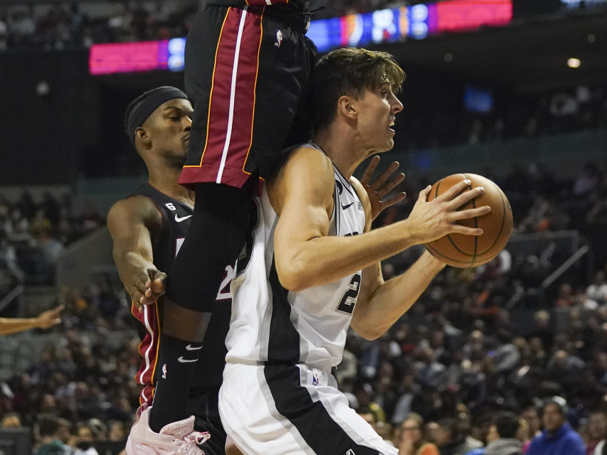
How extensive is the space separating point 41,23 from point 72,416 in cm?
1668

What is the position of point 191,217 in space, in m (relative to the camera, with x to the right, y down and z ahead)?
(-0.46, -0.04, 4.12)

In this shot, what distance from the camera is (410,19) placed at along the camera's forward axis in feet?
67.6

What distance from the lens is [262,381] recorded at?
9.99 feet

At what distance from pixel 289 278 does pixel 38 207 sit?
2202 centimetres

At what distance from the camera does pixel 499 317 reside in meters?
13.4

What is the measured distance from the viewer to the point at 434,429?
8.85 metres

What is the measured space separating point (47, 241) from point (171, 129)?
18.7 meters

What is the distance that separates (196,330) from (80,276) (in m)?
18.7

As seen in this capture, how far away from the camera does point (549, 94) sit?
24.5 m

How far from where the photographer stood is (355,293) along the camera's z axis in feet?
10.5

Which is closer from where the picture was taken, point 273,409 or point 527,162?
point 273,409

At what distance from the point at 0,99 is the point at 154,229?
22.7m

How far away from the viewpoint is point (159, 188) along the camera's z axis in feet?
13.6

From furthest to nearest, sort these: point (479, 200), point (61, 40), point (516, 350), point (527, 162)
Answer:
point (61, 40) → point (527, 162) → point (516, 350) → point (479, 200)

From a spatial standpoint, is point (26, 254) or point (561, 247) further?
point (26, 254)

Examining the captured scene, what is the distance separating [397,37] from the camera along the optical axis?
68.5 feet

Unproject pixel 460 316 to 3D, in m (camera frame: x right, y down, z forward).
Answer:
(2.20, 1.24, 14.04)

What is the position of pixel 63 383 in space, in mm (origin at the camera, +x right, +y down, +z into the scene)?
(-3528, 2298, 14824)

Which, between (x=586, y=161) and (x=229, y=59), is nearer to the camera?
(x=229, y=59)

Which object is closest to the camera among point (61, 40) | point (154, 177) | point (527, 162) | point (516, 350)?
point (154, 177)

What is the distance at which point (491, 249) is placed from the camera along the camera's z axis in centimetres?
305

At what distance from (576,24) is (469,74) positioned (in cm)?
456
